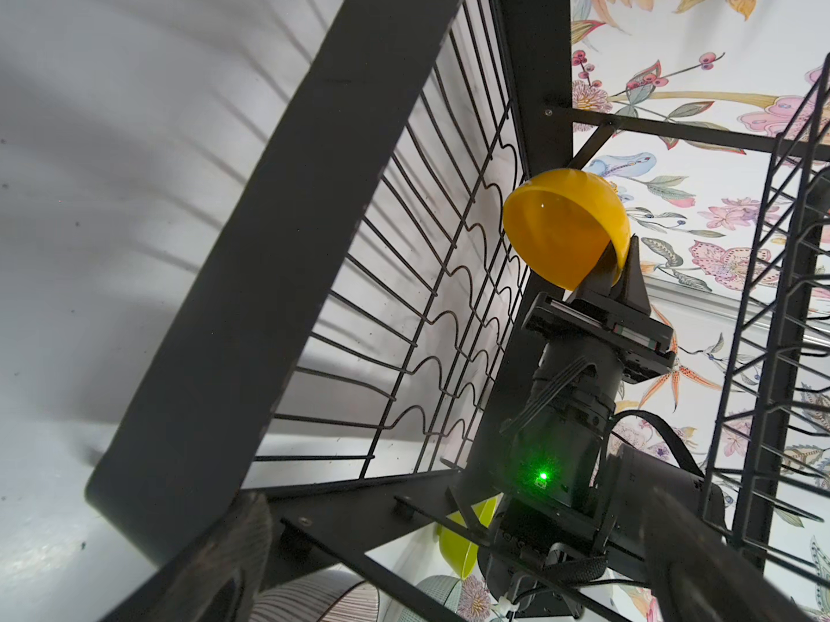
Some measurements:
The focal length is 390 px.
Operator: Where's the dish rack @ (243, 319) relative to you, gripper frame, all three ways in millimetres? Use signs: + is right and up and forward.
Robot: [-57, 34, 33]
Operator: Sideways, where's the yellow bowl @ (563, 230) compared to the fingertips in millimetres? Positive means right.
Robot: 92
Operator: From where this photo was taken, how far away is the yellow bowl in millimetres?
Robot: 324
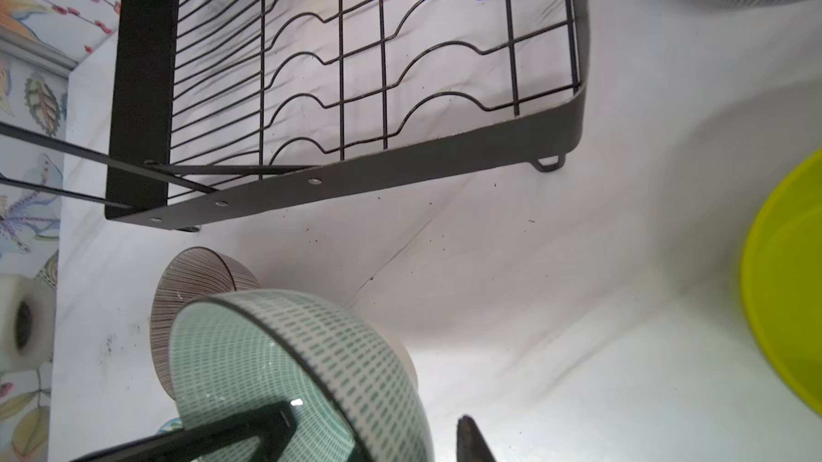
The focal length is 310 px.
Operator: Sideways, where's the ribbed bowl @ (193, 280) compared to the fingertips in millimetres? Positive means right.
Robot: -188
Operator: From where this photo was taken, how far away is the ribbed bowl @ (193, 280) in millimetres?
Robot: 264
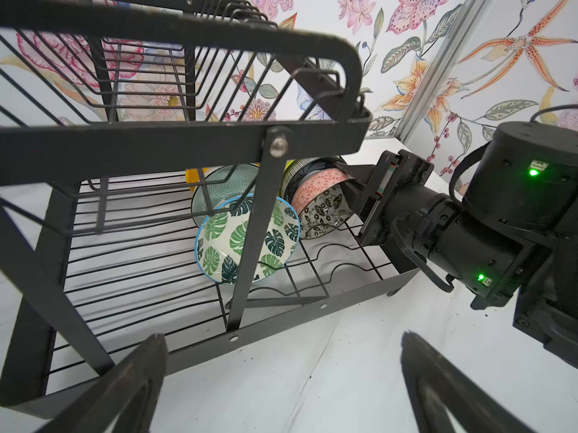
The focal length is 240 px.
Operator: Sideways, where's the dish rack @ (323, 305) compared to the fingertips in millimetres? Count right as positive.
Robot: 43
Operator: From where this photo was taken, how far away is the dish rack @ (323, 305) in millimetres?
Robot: 256
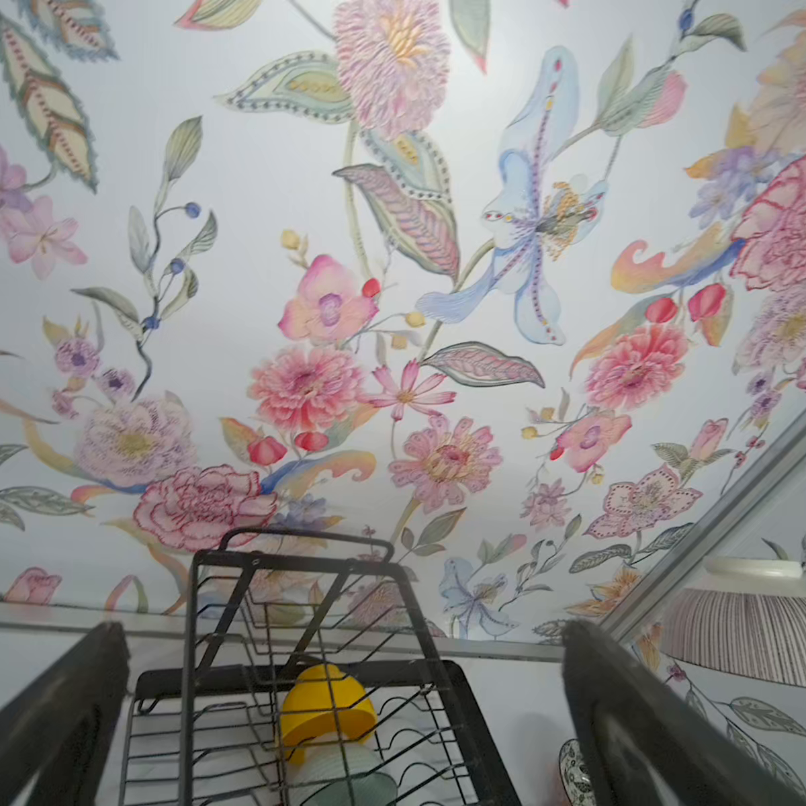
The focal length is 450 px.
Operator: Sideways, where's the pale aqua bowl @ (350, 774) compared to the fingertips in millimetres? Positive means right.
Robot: 7
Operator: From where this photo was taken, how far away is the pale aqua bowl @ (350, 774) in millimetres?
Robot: 410
